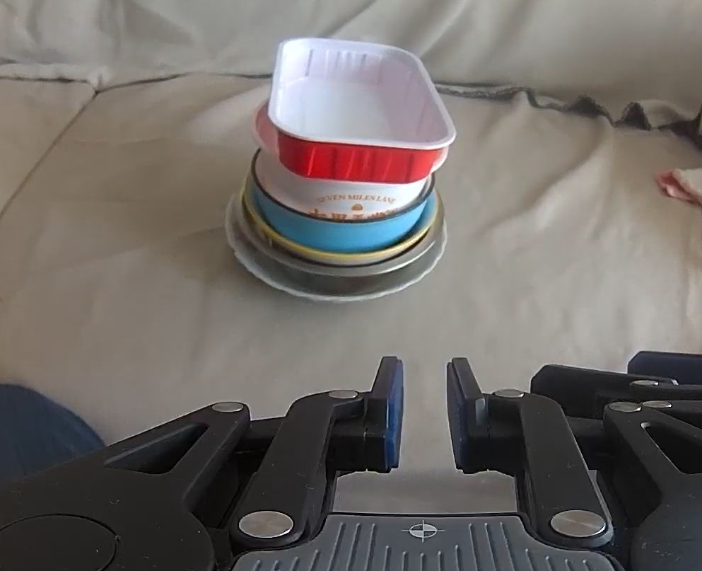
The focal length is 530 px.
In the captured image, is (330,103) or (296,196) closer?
(296,196)

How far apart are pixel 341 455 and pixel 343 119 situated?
1.089ft

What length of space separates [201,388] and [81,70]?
63.9 cm

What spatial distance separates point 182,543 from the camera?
0.196 ft

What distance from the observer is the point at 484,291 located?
0.46 metres

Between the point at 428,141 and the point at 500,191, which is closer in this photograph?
the point at 428,141

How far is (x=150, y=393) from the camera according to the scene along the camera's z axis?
36.6cm

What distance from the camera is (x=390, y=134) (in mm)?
383

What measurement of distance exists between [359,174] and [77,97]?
0.60 m

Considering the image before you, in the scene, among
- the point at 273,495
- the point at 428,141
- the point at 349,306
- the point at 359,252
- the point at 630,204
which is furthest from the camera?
the point at 630,204

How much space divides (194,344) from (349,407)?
1.042 feet

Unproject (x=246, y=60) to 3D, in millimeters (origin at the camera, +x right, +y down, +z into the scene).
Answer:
(-165, -333, 737)

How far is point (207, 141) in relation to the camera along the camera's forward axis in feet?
1.91

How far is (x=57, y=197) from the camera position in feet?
1.68

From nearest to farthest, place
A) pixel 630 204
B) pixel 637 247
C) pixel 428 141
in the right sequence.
pixel 428 141 < pixel 637 247 < pixel 630 204

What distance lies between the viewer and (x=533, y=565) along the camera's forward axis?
0.05 meters

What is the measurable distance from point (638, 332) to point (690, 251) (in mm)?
173

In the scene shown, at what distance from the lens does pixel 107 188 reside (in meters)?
0.52

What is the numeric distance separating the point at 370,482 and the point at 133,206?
0.35 meters

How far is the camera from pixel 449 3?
0.70 metres

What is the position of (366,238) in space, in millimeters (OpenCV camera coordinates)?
(11, -33, 380)

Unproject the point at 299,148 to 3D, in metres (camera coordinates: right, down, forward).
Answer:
(-0.032, -0.080, 0.306)

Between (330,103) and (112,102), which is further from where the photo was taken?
(112,102)
